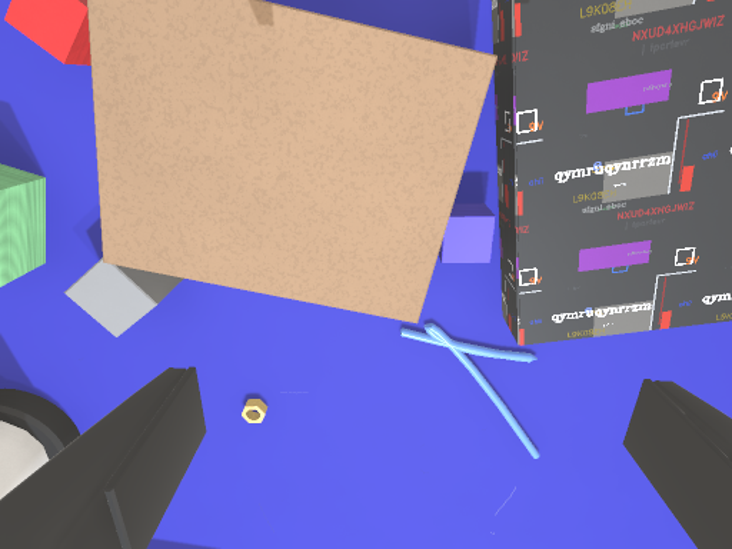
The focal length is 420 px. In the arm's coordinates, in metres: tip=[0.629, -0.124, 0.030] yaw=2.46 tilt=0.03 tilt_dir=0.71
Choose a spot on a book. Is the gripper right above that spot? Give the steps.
Book: at (614, 165)
Spot straight below the gripper: (395, 227)
Gap right in the image: about 0.106 m
Gap up in the image: about 0.029 m
Image right, in the arm's axes = (cos(yaw), sin(yaw)) = (cos(2.46), sin(2.46)) = (-0.777, 0.630)
Image up, in the arm's axes = (-sin(yaw), cos(yaw)) = (-0.630, -0.777)
Move = gap right * image right + gap up * image up = 0.106 * (-0.777, 0.630) + 0.029 * (-0.630, -0.777) = (-0.101, 0.044) m
Target = tip + move = (0.629, -0.124) + (-0.101, 0.044) = (0.528, -0.080) m
Distance to move = sqrt((-0.101)^2 + 0.044^2) = 0.110 m
Lined up (within 0.02 m)? 0.110 >= 0.02, so no
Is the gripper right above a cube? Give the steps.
Cube: at (468, 235)
Spot straight below the gripper: (395, 227)
Gap right in the image: about 0.041 m
Gap up in the image: about -0.011 m
Image right, in the arm's axes = (cos(yaw), sin(yaw)) = (cos(2.46), sin(2.46)) = (-0.777, 0.630)
Image up, in the arm's axes = (-sin(yaw), cos(yaw)) = (-0.630, -0.777)
Move = gap right * image right + gap up * image up = 0.041 * (-0.777, 0.630) + (-0.011) * (-0.630, -0.777) = (-0.025, 0.034) m
Target = tip + move = (0.629, -0.124) + (-0.025, 0.034) = (0.604, -0.090) m
Distance to move = sqrt((-0.025)^2 + 0.034^2) = 0.042 m
Lined up (within 0.02 m)? 0.042 >= 0.02, so no
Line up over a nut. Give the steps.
Nut: at (255, 415)
Spot straight below the gripper: (395, 227)
Gap right in the image: about -0.099 m
Gap up in the image: about -0.168 m
Image right, in the arm's axes = (cos(yaw), sin(yaw)) = (cos(2.46), sin(2.46)) = (-0.777, 0.630)
Image up, in the arm's axes = (-sin(yaw), cos(yaw)) = (-0.630, -0.777)
Move = gap right * image right + gap up * image up = -0.099 * (-0.777, 0.630) + (-0.168) * (-0.630, -0.777) = (0.183, 0.068) m
Target = tip + move = (0.629, -0.124) + (0.183, 0.068) = (0.812, -0.056) m
Distance to move = sqrt(0.183^2 + 0.068^2) = 0.195 m
Lined up already (within 0.02 m)? 0.195 >= 0.02, so no
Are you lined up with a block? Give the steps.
Block: at (119, 293)
Spot straight below the gripper: (395, 227)
Gap right in the image: about -0.156 m
Gap up in the image: about -0.047 m
Image right, in the arm's axes = (cos(yaw), sin(yaw)) = (cos(2.46), sin(2.46)) = (-0.777, 0.630)
Image up, in the arm's axes = (-sin(yaw), cos(yaw)) = (-0.630, -0.777)
Move = gap right * image right + gap up * image up = -0.156 * (-0.777, 0.630) + (-0.047) * (-0.630, -0.777) = (0.151, -0.062) m
Target = tip + move = (0.629, -0.124) + (0.151, -0.062) = (0.780, -0.186) m
Distance to move = sqrt(0.151^2 + (-0.062)^2) = 0.163 m
Lined up (within 0.02 m)? 0.163 >= 0.02, so no
